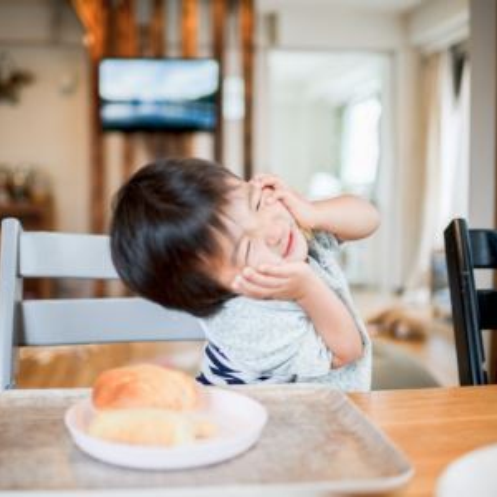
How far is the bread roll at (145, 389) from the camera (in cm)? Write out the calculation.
Edge pixels: (93, 385), (198, 387)
Physical span ~ 10.1 cm
Span in pixels = sqrt((198 - 93)**2 + (387 - 385)**2) = 105 px
Focal length ~ 630 px
Depth = focal length * physical span / span in pixels = 630 * 10.1 / 105 = 60.6 cm
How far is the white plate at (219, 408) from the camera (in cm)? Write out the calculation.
Edge pixels: (69, 434), (267, 422)
Physical span ~ 16.6 cm
Span in pixels = sqrt((267 - 69)**2 + (434 - 422)**2) = 198 px
Depth = focal length * physical span / span in pixels = 630 * 16.6 / 198 = 52.8 cm
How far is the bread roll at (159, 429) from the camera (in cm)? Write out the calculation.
Edge pixels: (88, 426), (214, 427)
Physical span ~ 11.0 cm
Span in pixels = sqrt((214 - 88)**2 + (427 - 426)**2) = 126 px
Depth = focal length * physical span / span in pixels = 630 * 11.0 / 126 = 55.0 cm
